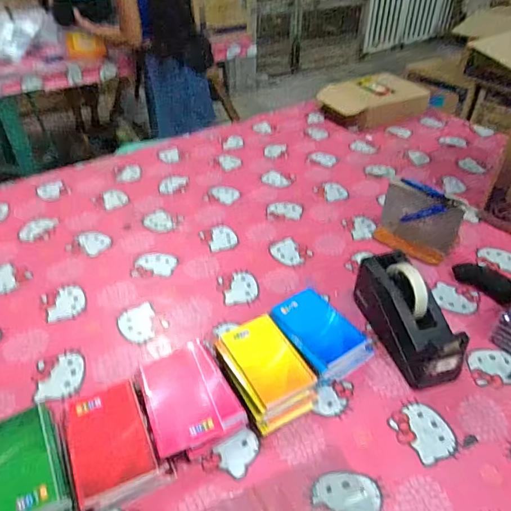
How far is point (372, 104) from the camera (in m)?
1.356
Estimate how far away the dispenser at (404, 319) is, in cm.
65.4
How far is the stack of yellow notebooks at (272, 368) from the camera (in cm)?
61.2
